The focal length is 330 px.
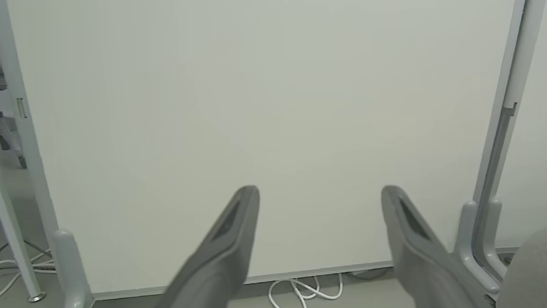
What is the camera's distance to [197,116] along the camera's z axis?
67.3cm

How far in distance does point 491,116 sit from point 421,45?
26.2 centimetres

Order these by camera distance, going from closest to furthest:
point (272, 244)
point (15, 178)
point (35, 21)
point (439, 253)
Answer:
point (439, 253) < point (35, 21) < point (272, 244) < point (15, 178)

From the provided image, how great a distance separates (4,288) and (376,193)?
1012 millimetres

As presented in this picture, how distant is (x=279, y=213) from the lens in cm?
74.9

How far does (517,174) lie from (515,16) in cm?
39.9

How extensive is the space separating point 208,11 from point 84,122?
1.018ft

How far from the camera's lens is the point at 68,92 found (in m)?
0.647

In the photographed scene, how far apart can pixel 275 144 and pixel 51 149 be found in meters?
0.420

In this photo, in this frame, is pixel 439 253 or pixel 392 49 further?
pixel 392 49

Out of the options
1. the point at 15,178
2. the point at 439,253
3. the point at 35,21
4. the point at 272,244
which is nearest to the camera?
the point at 439,253

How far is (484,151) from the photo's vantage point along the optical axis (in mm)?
736

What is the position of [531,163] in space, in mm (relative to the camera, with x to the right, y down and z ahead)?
(684, 20, 755)

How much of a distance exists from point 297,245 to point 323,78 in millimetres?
397

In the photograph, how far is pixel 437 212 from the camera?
77.8 centimetres

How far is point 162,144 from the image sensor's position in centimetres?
68.6

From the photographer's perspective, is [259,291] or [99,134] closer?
[99,134]

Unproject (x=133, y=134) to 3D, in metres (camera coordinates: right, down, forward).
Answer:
(-0.265, -0.037, 0.677)

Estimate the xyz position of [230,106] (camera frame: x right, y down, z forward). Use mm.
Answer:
(-81, -94, 669)

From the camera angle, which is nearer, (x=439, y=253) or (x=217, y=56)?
(x=439, y=253)

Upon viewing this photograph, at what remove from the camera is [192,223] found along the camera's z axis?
2.431 ft

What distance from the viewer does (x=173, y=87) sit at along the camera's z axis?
654 millimetres

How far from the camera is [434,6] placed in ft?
2.063
